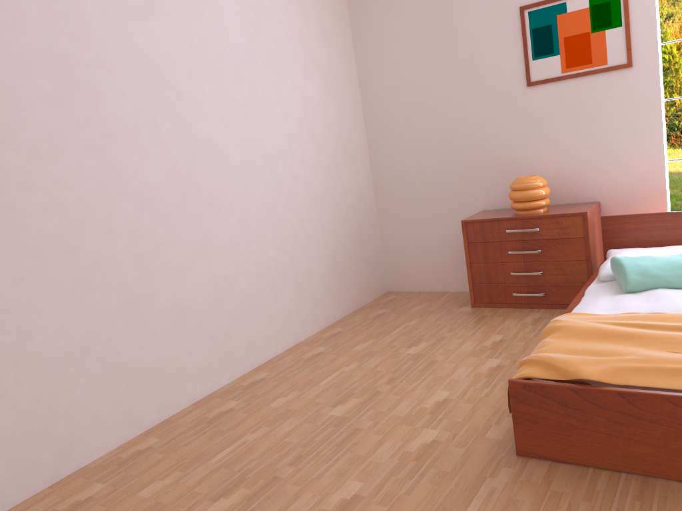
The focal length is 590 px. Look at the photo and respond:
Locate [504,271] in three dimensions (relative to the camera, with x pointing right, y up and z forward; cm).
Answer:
(109, -10, 395)

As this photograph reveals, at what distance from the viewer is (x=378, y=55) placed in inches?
178

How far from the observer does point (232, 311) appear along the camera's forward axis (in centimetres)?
343

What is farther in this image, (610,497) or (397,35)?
(397,35)

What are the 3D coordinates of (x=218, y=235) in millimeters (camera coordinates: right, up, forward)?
(-695, 116, 3359)

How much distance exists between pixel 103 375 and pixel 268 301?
1189mm

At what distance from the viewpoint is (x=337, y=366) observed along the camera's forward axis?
339cm

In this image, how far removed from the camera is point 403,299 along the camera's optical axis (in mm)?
4621

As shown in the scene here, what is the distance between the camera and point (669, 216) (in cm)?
349

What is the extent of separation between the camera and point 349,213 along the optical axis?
4500 mm

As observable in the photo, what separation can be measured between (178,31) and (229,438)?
6.95 feet

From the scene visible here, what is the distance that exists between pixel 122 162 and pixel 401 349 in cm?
185

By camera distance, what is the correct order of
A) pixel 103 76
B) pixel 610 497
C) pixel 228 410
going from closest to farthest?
pixel 610 497, pixel 103 76, pixel 228 410

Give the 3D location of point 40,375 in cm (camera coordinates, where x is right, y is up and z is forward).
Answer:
(-126, -50, 248)

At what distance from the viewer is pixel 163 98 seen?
3.06 m

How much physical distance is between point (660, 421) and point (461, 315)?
2.12 m

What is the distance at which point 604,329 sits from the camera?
2358mm

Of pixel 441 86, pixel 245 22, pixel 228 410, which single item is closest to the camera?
pixel 228 410

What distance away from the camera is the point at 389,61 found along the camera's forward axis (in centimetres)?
450

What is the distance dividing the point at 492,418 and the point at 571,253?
62.8 inches

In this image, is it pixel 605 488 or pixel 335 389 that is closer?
pixel 605 488

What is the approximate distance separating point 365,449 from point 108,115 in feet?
6.31

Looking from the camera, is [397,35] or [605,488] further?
[397,35]
